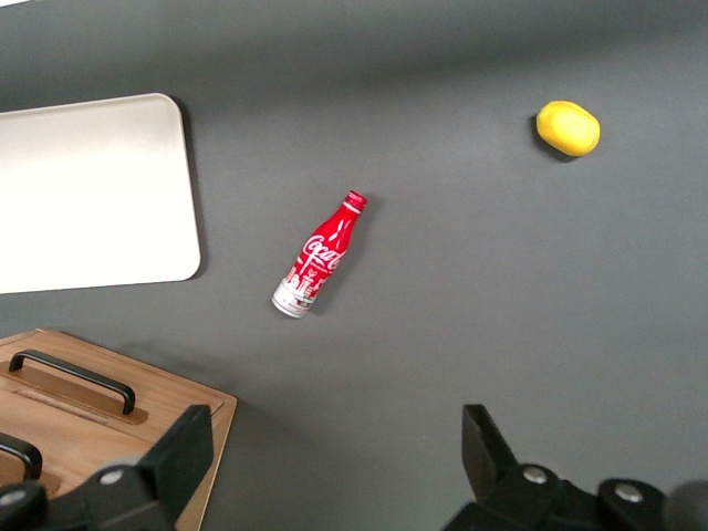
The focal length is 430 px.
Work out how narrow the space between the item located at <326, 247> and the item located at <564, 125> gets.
23.7 cm
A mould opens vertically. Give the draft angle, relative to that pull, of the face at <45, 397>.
2 degrees
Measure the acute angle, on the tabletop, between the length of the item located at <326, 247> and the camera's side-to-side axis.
57 degrees
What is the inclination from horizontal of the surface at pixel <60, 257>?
0 degrees
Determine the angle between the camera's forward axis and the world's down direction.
10 degrees
